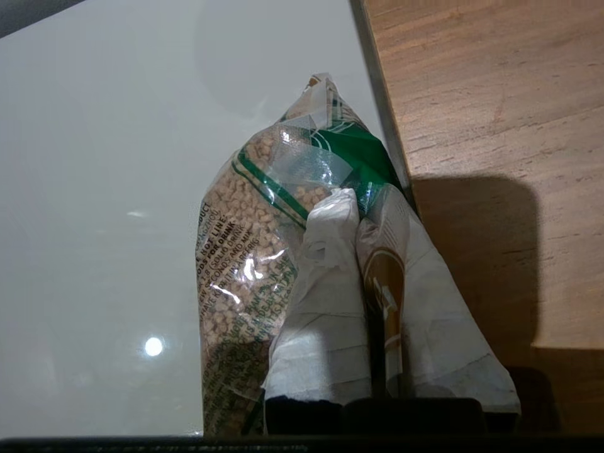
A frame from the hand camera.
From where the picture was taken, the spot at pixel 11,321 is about 31.3 cm away.
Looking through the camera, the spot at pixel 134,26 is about 29.4 cm away.
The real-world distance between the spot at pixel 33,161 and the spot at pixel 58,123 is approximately 3.4 cm.
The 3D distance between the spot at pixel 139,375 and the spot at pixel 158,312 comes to 4.5 cm.
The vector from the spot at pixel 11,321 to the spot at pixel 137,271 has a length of 11.3 cm.
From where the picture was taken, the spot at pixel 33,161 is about 31.3 cm away.
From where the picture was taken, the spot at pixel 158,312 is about 28.0 cm away.
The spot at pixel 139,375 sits 28.2 cm from the camera.
